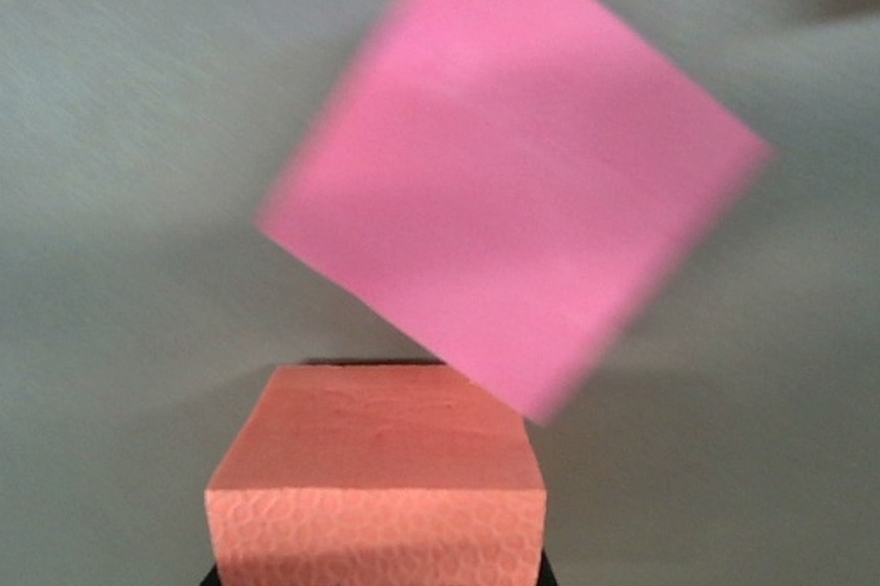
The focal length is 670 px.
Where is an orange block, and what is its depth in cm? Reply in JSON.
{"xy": [377, 493], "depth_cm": 11.6}
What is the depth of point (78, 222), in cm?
17.2
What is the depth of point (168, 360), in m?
0.183
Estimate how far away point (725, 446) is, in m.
0.184
